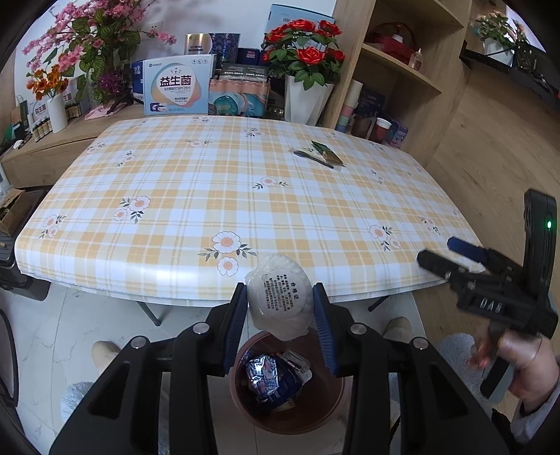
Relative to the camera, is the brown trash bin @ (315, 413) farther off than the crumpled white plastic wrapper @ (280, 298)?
Yes.
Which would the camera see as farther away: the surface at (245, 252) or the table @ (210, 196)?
The table @ (210, 196).
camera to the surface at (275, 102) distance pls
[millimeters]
838mm.
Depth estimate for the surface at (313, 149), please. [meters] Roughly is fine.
0.55m.
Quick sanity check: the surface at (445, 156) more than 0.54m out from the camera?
Yes.
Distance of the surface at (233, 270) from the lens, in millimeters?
268mm.
